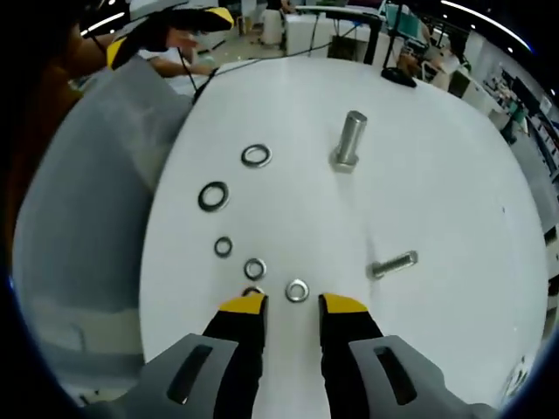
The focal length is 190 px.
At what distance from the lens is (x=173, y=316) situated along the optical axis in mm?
127

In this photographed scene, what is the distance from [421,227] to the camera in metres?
0.158

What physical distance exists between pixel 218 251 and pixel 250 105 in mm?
222

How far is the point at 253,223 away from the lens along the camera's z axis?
165 millimetres

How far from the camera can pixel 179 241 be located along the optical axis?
0.518ft

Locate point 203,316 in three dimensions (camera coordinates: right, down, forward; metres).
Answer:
(-0.070, 0.088, 0.129)

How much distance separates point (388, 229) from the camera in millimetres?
158

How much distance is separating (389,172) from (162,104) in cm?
34.6

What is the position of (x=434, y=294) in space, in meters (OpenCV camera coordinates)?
(0.148, 0.081, 0.127)

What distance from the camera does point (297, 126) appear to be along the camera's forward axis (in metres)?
0.220

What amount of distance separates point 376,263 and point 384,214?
5.1 cm

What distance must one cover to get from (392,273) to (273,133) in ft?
0.664

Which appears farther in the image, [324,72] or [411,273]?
[324,72]

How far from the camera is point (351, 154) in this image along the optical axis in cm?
17.2

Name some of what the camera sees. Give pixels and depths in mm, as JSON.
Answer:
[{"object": "small washers", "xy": [297, 291], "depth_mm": 139}]

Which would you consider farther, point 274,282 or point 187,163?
point 187,163

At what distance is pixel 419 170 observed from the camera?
0.189 m

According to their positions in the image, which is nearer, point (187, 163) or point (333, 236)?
point (333, 236)
